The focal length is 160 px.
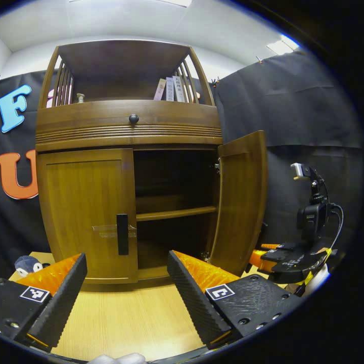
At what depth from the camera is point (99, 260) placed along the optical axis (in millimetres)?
389

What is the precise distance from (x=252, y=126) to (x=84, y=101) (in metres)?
1.019

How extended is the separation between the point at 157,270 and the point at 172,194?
36.8 centimetres

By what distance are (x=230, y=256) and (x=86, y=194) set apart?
0.446 meters

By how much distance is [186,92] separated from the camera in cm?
63.8

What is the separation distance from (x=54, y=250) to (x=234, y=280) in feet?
1.600

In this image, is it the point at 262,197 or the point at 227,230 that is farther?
the point at 227,230

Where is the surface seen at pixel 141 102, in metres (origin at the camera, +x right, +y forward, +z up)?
(-0.090, 0.376, 0.241)

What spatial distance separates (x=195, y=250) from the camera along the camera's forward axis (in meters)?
0.639

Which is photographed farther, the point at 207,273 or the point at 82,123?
the point at 82,123

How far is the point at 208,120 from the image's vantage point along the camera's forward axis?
1.470 ft

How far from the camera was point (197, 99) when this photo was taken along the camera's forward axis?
1.848ft

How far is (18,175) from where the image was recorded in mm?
506

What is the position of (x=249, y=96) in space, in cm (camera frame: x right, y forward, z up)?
(52.7, 91.5, 64.5)

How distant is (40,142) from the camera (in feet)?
0.906

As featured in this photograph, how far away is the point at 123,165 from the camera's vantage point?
0.380m

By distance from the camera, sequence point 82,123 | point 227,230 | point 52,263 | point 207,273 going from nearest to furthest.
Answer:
point 207,273 → point 82,123 → point 227,230 → point 52,263
